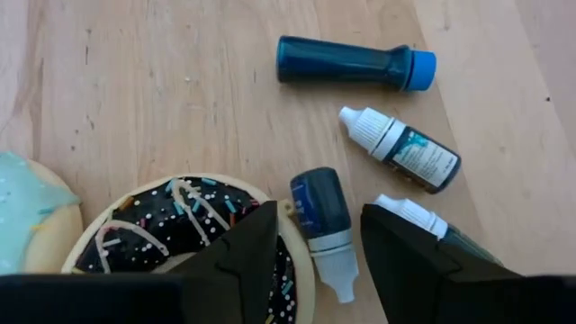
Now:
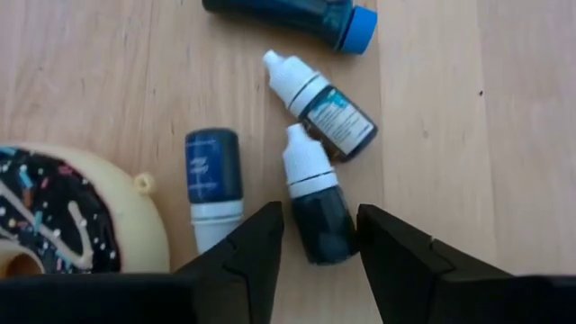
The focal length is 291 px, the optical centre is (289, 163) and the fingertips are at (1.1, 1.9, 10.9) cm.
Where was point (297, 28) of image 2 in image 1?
[363, 80]
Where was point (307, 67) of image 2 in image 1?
[383, 116]
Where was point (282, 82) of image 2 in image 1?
[362, 134]
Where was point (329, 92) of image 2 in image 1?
[409, 134]
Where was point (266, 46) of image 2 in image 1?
[334, 100]
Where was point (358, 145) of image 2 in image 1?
[447, 177]
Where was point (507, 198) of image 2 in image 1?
out of view
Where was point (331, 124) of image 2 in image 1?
[417, 163]
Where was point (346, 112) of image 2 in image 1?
[429, 150]
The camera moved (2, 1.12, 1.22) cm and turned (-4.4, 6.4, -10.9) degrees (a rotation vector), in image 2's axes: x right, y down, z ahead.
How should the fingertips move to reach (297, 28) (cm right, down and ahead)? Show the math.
In image 1: (363, 80)
Lens distortion: small
Without the rotation = (363, 80) rotated by (4.4, -6.4, 10.9) degrees = (347, 70)
Parallax in x = 347 - 297 = 50 px
Pixels from centre = 347 - 289 = 58 px
Depth = (focal length * move right - pixels from centre * move ahead) / parallax = (291 * 2 - 58 * 1.22) / 50 = (582 - 70.76) / 50 = 511.24 / 50 = 10.2 cm
Right of the camera = (x - centre x) * depth / focal length = (297 - 289) * 10.2 / 291 = 0.3 cm
Down from the camera = (y - centre y) * depth / focal length = (28 - 163) * 10.2 / 291 = -4.7 cm
Offset = (right, down, depth) - fingertips = (0.3, -4.7, 10.2) - (1.1, 1.9, 10.9) = (-0.8, -6.6, -0.7) cm
Would the fingertips close on that exact spot? no
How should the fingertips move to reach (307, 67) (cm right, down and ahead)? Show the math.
In image 1: (383, 116)
Lens distortion: small
Without the rotation = (383, 116) rotated by (4.4, -6.4, 10.9) degrees = (358, 110)
Parallax in x = 358 - 307 = 51 px
Pixels from centre = 358 - 289 = 69 px
Depth = (focal length * move right - pixels from centre * move ahead) / parallax = (291 * 2 - 69 * 1.22) / 51 = (582 - 84.18) / 51 = 497.82 / 51 = 9.8 cm
Right of the camera = (x - centre x) * depth / focal length = (307 - 289) * 9.8 / 291 = 0.6 cm
Down from the camera = (y - centre y) * depth / focal length = (67 - 163) * 9.8 / 291 = -3.2 cm
Offset = (right, down, depth) - fingertips = (0.6, -3.2, 9.8) - (1.1, 1.9, 10.9) = (-0.5, -5.1, -1.1) cm
Would the fingertips close on that exact spot? no
